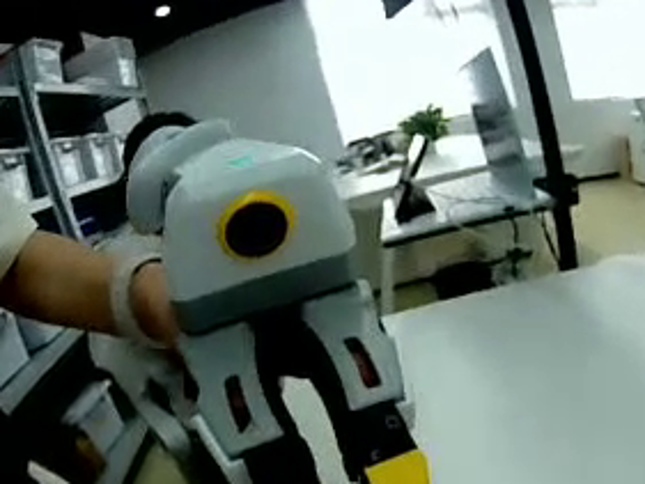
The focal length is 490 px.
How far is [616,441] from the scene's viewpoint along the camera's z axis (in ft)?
1.042

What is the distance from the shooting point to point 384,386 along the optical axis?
16.6 centimetres

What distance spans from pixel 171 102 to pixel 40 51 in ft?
8.157

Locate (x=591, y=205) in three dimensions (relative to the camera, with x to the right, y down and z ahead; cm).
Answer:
(221.2, -43.2, 369.0)

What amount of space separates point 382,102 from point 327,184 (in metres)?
4.175

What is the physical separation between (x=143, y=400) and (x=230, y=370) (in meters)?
1.031

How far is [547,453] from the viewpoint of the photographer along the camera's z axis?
1.097 feet

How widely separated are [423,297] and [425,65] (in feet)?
7.846

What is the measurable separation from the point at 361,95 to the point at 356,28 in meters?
0.628

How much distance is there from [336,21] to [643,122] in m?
2.829

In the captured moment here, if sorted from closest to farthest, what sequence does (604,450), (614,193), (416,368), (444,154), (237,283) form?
(237,283) < (604,450) < (416,368) < (444,154) < (614,193)

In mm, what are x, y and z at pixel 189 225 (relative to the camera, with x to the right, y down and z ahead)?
(-47, -7, 169)

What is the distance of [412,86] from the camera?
4.084m

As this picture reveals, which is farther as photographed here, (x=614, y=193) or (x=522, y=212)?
(x=614, y=193)

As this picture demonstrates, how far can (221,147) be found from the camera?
0.199 meters

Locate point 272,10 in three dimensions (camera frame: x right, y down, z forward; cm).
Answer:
(-50.8, -214.2, 406.6)

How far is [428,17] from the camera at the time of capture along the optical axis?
3.958 metres

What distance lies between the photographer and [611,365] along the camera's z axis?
0.418 meters

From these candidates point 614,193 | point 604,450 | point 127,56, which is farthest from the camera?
point 614,193

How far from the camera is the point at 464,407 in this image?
433 millimetres

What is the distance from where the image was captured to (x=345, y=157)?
369.1 cm

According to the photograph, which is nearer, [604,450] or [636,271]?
[604,450]

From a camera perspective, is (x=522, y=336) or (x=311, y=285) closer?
(x=311, y=285)
